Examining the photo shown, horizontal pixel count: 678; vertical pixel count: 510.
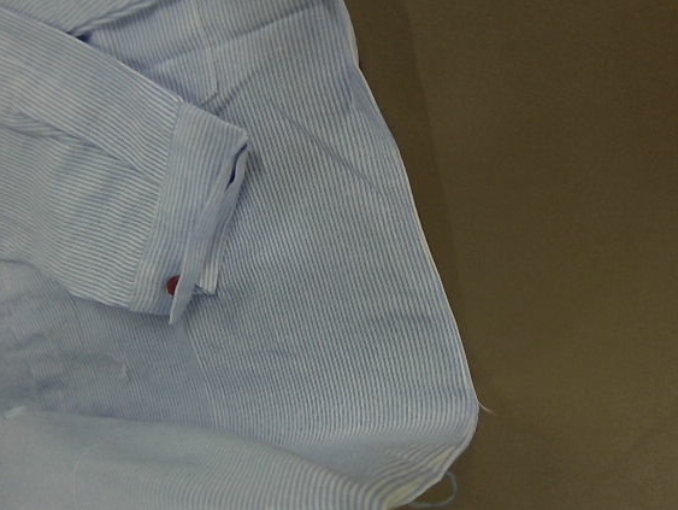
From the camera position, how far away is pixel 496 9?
0.236 metres

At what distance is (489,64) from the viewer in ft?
0.793

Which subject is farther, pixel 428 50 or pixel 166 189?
pixel 166 189

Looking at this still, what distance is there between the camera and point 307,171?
278 mm

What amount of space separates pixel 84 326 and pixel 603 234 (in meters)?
0.287

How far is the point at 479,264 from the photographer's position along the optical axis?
264mm

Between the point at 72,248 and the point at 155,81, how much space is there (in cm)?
11.7

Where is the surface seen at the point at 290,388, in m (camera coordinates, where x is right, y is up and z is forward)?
(-0.027, -0.074, 0.306)

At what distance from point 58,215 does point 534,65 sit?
0.268 metres

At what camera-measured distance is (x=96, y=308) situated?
0.327 m

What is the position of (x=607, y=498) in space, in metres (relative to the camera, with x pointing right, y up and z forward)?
(0.132, -0.120, 0.273)

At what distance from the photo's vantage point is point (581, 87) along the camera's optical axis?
234 mm

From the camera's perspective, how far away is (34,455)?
271mm

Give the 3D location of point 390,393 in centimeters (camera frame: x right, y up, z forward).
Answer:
(2.7, -7.3, 29.1)

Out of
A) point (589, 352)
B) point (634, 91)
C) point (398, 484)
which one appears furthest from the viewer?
point (589, 352)

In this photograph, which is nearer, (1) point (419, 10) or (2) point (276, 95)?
(1) point (419, 10)

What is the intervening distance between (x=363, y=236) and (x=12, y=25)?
221mm

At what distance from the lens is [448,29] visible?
0.798 feet

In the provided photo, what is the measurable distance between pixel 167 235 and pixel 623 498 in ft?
0.884

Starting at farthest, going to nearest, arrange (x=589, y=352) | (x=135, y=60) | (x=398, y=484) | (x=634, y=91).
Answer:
(x=135, y=60) > (x=589, y=352) > (x=634, y=91) > (x=398, y=484)

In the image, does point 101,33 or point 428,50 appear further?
point 101,33

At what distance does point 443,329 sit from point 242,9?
0.181 metres

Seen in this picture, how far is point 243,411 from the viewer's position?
319mm
